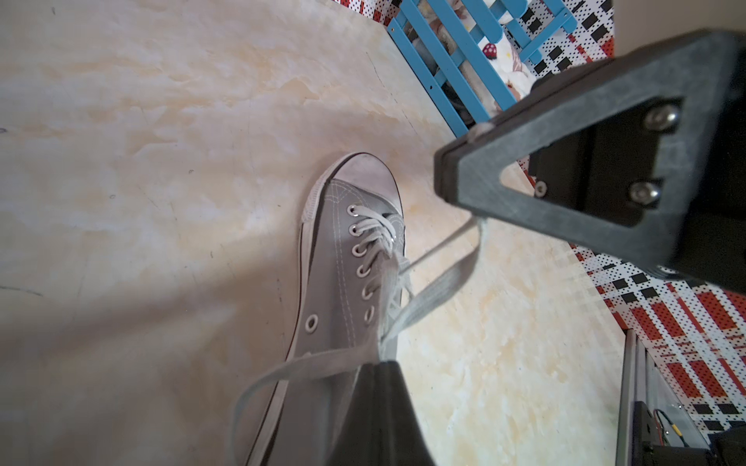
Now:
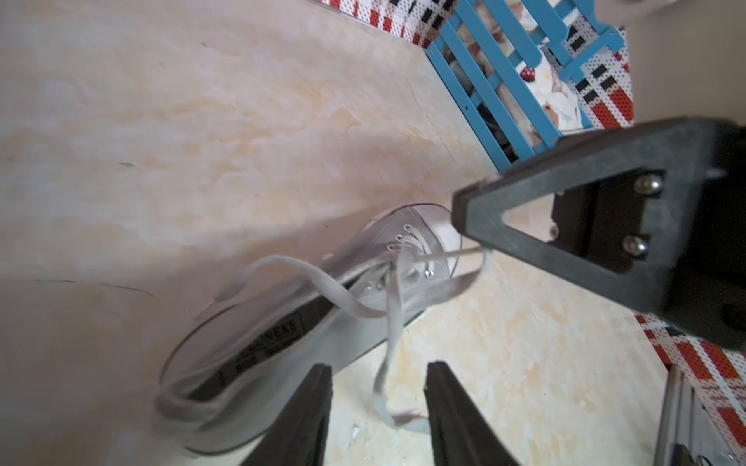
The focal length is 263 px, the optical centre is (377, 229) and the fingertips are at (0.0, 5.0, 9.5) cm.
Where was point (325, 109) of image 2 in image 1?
[275, 79]
